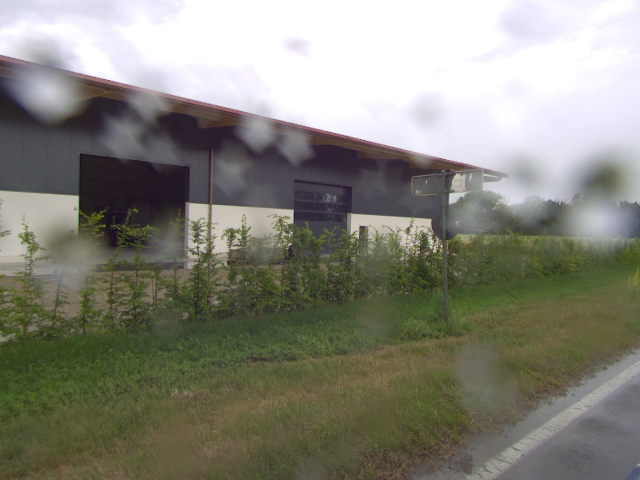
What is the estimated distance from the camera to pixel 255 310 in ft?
28.0

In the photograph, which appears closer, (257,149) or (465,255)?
(465,255)

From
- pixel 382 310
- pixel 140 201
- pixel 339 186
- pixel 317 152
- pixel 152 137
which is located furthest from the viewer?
pixel 140 201

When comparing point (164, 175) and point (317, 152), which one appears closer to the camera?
point (317, 152)

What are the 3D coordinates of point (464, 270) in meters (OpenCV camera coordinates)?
(4.53, 0.92, 14.99)

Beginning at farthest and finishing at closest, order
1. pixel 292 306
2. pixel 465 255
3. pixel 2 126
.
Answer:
pixel 2 126
pixel 465 255
pixel 292 306

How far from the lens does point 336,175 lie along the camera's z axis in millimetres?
34019

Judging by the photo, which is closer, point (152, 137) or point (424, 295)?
point (424, 295)

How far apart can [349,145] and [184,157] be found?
1147 cm

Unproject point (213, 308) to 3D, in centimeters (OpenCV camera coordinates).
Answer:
(-188, 116, 795)

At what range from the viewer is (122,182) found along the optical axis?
1736 inches

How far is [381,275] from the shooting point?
11.2 metres

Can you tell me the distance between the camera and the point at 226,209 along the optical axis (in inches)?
1074

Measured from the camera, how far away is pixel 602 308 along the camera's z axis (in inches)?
387

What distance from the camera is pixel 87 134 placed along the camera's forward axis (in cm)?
2136

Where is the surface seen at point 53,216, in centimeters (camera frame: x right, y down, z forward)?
(-1237, -108, 2041)

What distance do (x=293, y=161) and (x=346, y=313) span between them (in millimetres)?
22681

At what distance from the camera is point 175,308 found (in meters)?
7.07

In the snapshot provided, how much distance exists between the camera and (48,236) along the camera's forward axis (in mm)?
20303

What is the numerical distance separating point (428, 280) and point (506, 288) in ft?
10.1

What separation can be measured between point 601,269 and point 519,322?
16.7 metres

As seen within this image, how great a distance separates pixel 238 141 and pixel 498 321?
70.7 feet

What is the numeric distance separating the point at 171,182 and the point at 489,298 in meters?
41.4
